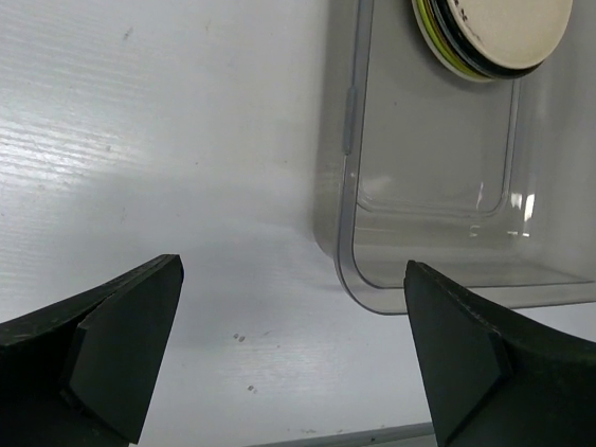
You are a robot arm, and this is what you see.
Q1. farther from camera: the spot at pixel (x=592, y=328) than the spot at pixel (x=493, y=253)? Answer yes or no.
A1. yes

Q2. I'm trying to figure out if the spot at pixel (x=181, y=107) or the spot at pixel (x=500, y=123) is closer to the camera. Which?
A2. That would be the spot at pixel (x=181, y=107).

Q3. How far is the spot at pixel (x=259, y=153) from where the picture was taken, in cm?
A3. Looks like 29 cm.

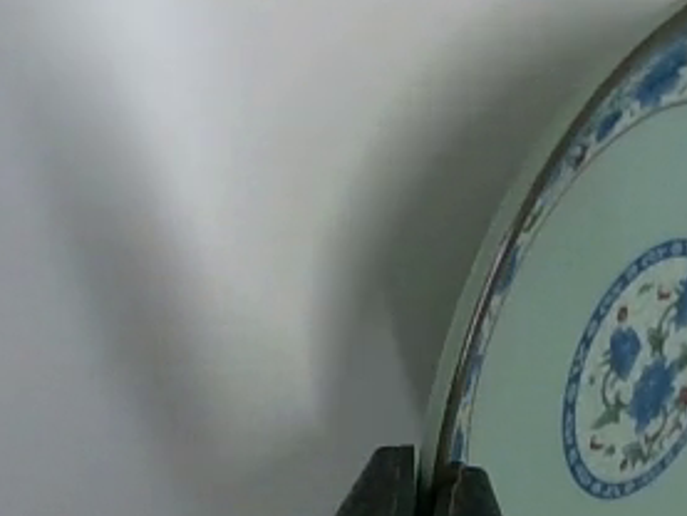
Q4. farther from camera: the spot at pixel (x=100, y=217) than the spot at pixel (x=358, y=462)? Answer yes or no.
A4. no

Q5. I'm trying to figure out if the spot at pixel (x=102, y=355) or the spot at pixel (x=388, y=393) is closer to the camera. Which?
A5. That would be the spot at pixel (x=102, y=355).

Q6. How far is the spot at pixel (x=643, y=147) from where the picture was taken, in cm?
A6. Looks like 17 cm.

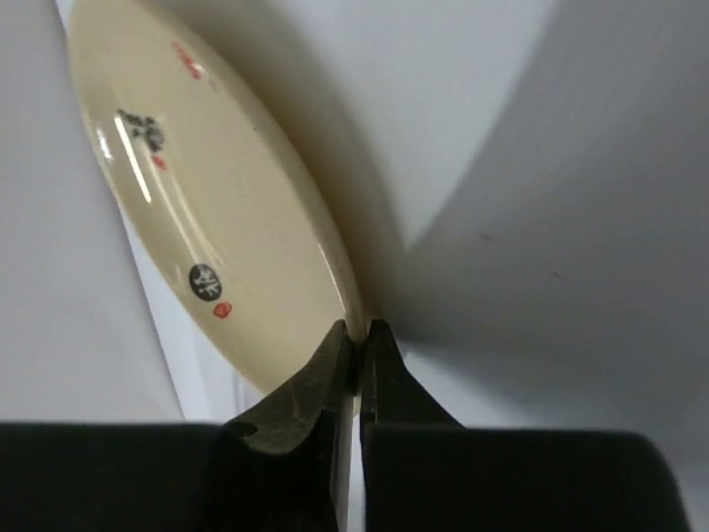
Q7. farther from camera: the spot at pixel (x=189, y=267) than the spot at pixel (x=175, y=363)? Answer yes or no.
A7. no

Q8. I'm trying to figure out if the spot at pixel (x=229, y=204) or the spot at pixel (x=326, y=420) is closer to the camera. Which?
A8. That would be the spot at pixel (x=326, y=420).

Q9. How far is the spot at pixel (x=574, y=254) from where the picture was taken, in cm?
A9. Looks like 8 cm.

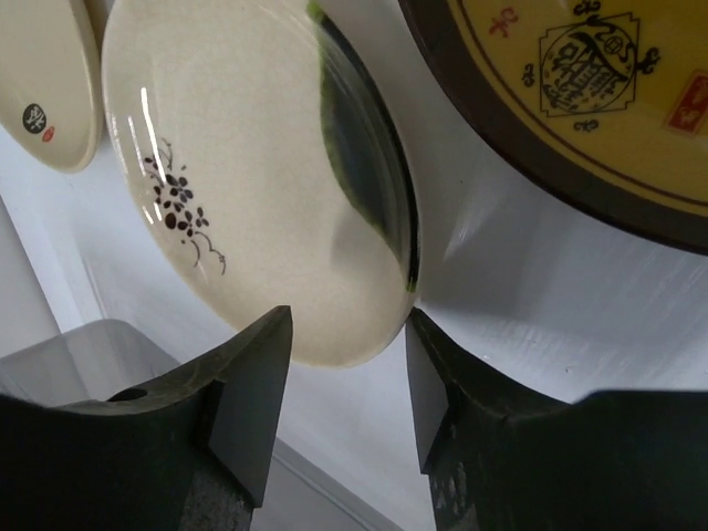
Q10. farther from camera: the spot at pixel (x=90, y=84) than the spot at pixel (x=247, y=391)? Answer yes or no.
A10. yes

Q11. I'm trying to figure out if the spot at pixel (x=70, y=229) or the spot at pixel (x=134, y=56) is closer to the camera. Which?
A11. That would be the spot at pixel (x=134, y=56).

Q12. How far is the spot at pixel (x=89, y=230) from where the picture was taken, in cm?
A12. Looks like 30 cm.

